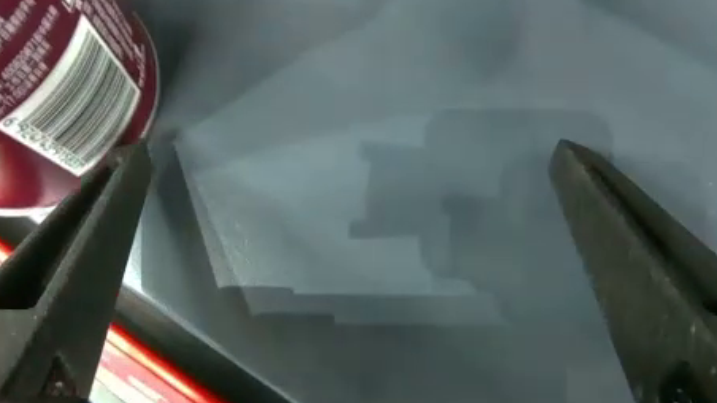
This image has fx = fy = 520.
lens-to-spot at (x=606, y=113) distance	0.144 meters.
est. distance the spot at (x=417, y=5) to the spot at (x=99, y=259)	0.105 meters.
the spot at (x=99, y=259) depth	0.093 meters.
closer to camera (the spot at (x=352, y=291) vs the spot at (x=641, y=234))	The spot at (x=641, y=234).
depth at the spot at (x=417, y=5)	0.143 meters.
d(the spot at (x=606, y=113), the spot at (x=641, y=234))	0.059 meters.
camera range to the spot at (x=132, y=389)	0.125 meters.
